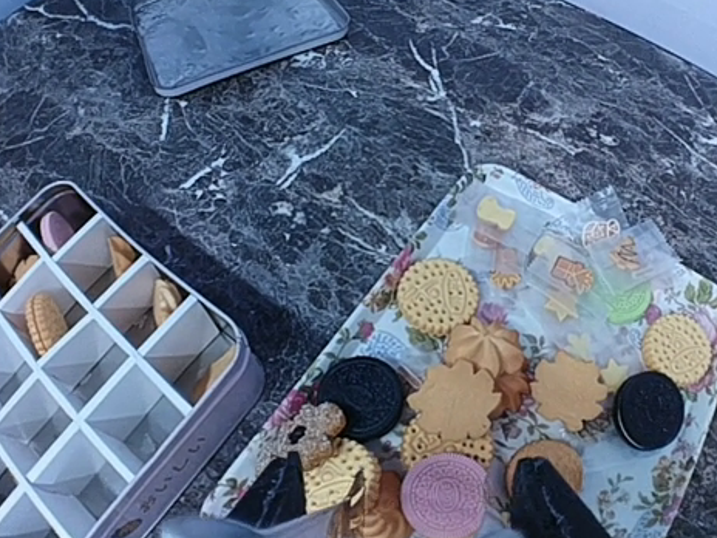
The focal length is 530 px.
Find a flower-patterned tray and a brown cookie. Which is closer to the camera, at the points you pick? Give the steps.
Flower-patterned tray: at (632, 489), depth ≈ 8.7 cm
Brown cookie: at (455, 401), depth ≈ 25.3 cm
Depths: 8.7 < 25.3
Answer: flower-patterned tray
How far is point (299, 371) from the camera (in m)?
0.286
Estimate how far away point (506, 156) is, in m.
0.388
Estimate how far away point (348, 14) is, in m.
0.481
